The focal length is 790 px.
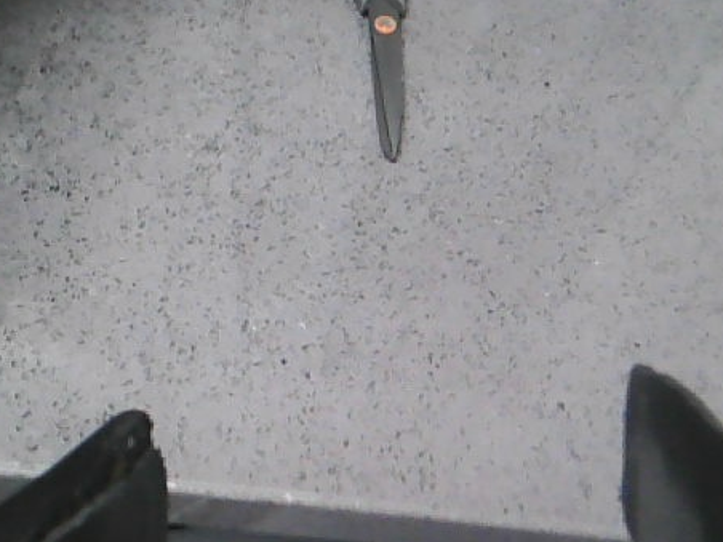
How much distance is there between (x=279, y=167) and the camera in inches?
13.25

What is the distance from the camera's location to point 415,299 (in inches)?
12.19

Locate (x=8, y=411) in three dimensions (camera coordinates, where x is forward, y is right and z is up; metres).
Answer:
(0.266, -0.116, -0.046)

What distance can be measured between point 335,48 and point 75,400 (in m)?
0.21

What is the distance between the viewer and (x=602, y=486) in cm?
27.9

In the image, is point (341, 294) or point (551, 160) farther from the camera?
point (551, 160)

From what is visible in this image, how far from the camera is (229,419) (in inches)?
10.79

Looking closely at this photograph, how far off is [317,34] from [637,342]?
0.21 m

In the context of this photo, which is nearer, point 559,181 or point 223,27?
point 559,181

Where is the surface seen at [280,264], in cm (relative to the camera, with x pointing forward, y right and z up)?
(31.1, -3.2, 0.3)

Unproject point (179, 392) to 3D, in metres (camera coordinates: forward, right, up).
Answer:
(0.277, -0.063, -0.042)

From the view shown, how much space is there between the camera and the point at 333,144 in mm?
348

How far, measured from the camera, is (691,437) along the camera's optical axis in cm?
9.7

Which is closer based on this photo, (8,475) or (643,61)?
(8,475)

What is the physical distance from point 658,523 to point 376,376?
188 millimetres

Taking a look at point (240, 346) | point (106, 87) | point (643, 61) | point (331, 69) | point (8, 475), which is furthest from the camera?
point (643, 61)

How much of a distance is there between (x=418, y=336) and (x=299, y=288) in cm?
4.9

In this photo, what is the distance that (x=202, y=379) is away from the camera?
0.28m

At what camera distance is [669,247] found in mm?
342

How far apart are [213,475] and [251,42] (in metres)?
0.21

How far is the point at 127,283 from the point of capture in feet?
0.97

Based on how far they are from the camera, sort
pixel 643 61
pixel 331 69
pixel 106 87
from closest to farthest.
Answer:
pixel 106 87, pixel 331 69, pixel 643 61

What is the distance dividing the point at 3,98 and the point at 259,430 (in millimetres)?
182
